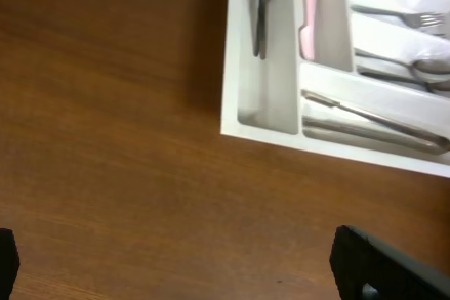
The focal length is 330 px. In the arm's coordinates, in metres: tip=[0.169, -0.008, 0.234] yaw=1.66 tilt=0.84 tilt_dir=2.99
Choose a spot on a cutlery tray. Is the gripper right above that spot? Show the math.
Cutlery tray: pixel (266, 108)
Spot straight below the gripper: (109, 247)
Offset right in the picture ≈ 0.178 m
Offset up in the picture ≈ 0.166 m
Picture right, in the arm's axes = (cos(yaw), sin(yaw)) = (cos(1.66), sin(1.66)) = (-0.089, 0.996)
Picture up, in the arm's axes = (-sin(yaw), cos(yaw)) = (-0.996, -0.089)
Move = offset right × picture right + offset up × picture up = 0.178 × (-0.089, 0.996) + 0.166 × (-0.996, -0.089) = (-0.181, 0.163) m
Target = tip + move = (0.169, -0.008) + (-0.181, 0.163) = (-0.012, 0.155) m
Distance to move = √((-0.181)² + 0.163²) = 0.244 m
Lined up (within 0.02 m)? 0.244 ≥ 0.02, so no
